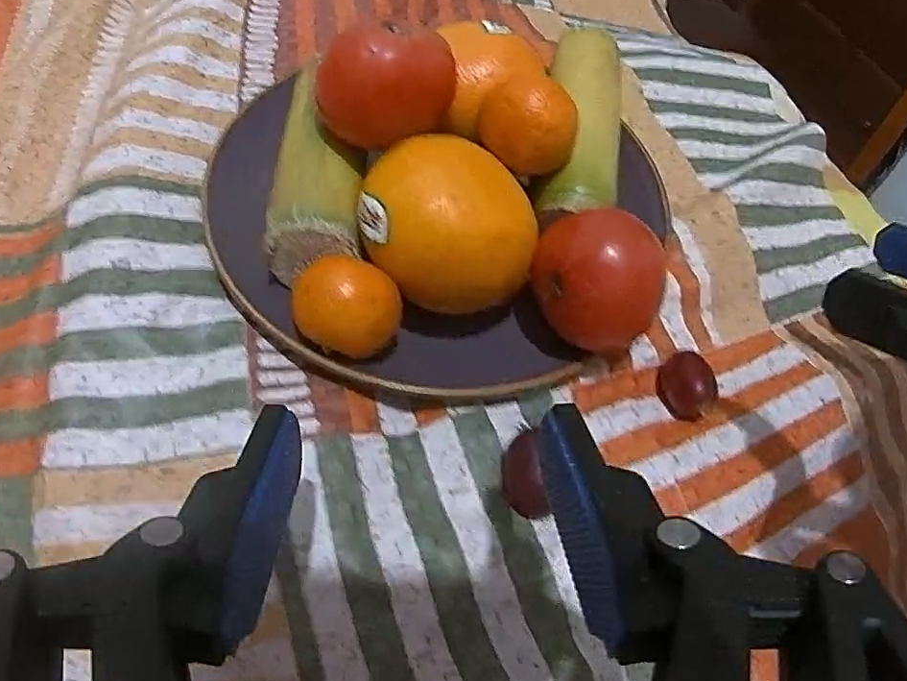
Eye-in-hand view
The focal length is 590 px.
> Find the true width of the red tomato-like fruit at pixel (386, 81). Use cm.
My estimate is 5 cm.
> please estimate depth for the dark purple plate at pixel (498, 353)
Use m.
0.20 m, roughly.
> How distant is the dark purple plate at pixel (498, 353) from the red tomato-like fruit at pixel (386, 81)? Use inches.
Roughly 4 in.
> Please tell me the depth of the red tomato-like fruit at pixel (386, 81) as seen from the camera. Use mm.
I'd estimate 188 mm.
